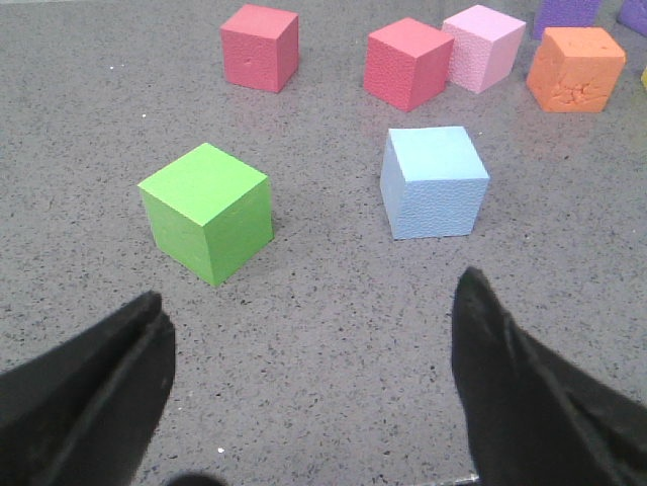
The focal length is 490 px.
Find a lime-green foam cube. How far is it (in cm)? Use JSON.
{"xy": [207, 203], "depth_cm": 31.0}
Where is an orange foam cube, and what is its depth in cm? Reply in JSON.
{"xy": [578, 63], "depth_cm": 46.3}
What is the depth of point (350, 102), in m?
0.51
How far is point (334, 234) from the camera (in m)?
0.38
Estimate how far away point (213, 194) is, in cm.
31.5
